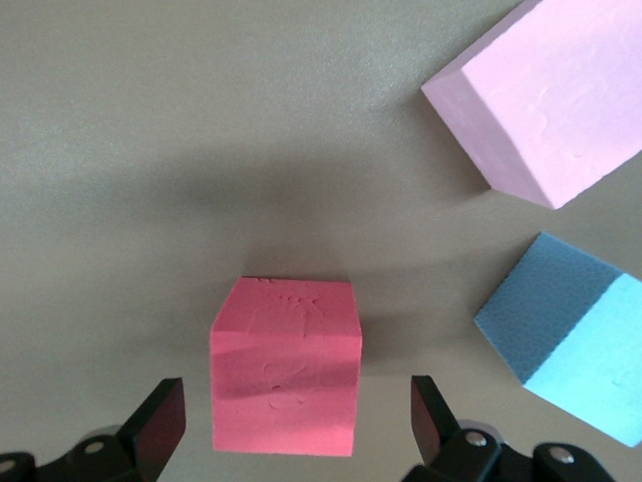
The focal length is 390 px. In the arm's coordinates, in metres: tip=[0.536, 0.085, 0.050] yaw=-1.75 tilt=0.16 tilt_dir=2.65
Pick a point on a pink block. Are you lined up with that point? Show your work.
Pink block: pixel (284, 336)
Going straight down, the gripper lands at: (297, 384)
Offset right in the image: about -0.004 m
Offset up in the image: about 0.023 m
Image right, in the arm's axes = (cos(yaw), sin(yaw)) = (cos(-1.75), sin(-1.75)) = (-0.178, -0.984)
Image up, in the arm's axes = (-sin(yaw), cos(yaw)) = (0.984, -0.178)
Move = offset right * image right + offset up * image up = -0.004 * (-0.178, -0.984) + 0.023 * (0.984, -0.178) = (0.023, 0.000) m
Target = tip + move = (0.536, 0.085) + (0.023, 0.000) = (0.559, 0.085) m
Distance to move = sqrt(0.023^2 + 0.000^2) = 0.023 m
Lined up (within 0.02 m)? 0.023 >= 0.02, so no
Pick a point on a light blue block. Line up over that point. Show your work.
Light blue block: pixel (563, 320)
Going straight down, the gripper lands at: (297, 384)
Offset right in the image: about 0.107 m
Offset up in the image: about 0.030 m
Image right, in the arm's axes = (cos(yaw), sin(yaw)) = (cos(-1.75), sin(-1.75)) = (-0.178, -0.984)
Image up, in the arm's axes = (-sin(yaw), cos(yaw)) = (0.984, -0.178)
Move = offset right * image right + offset up * image up = 0.107 * (-0.178, -0.984) + 0.030 * (0.984, -0.178) = (0.010, -0.111) m
Target = tip + move = (0.536, 0.085) + (0.010, -0.111) = (0.546, -0.026) m
Distance to move = sqrt(0.010^2 + (-0.111)^2) = 0.111 m
Lined up already (within 0.02 m)? 0.111 >= 0.02, so no
